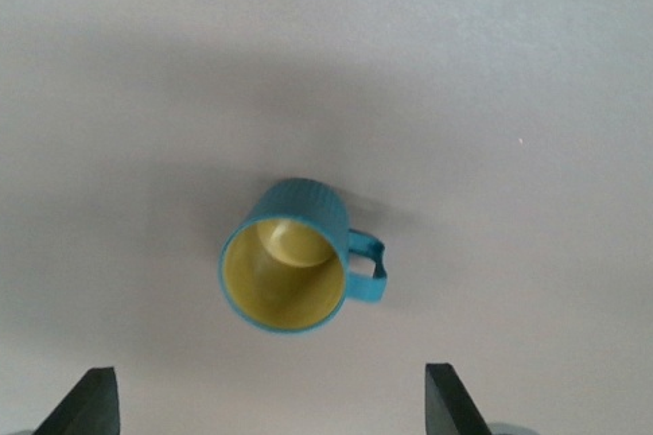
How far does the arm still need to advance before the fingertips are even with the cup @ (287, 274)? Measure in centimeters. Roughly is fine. 24 centimeters
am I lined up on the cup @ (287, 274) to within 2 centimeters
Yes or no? no
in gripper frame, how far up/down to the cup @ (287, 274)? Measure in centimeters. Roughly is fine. 4 centimeters down
